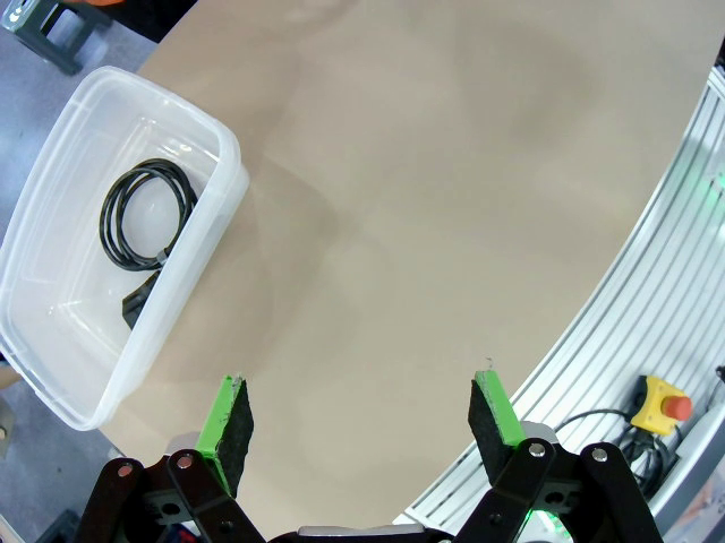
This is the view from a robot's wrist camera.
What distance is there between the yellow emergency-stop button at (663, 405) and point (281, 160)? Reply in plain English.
The yellow emergency-stop button at (663, 405) and point (281, 160) sit about 63.5 cm from each other.
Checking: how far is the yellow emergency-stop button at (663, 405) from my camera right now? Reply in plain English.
The scene depth at the yellow emergency-stop button at (663, 405) is 48.3 cm.
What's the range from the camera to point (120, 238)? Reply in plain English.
Measured from the camera, point (120, 238) is 39.9 cm away.
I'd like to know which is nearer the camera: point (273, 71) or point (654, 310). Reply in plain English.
In the depth comparison of point (273, 71) and point (654, 310), the closer one is point (273, 71).
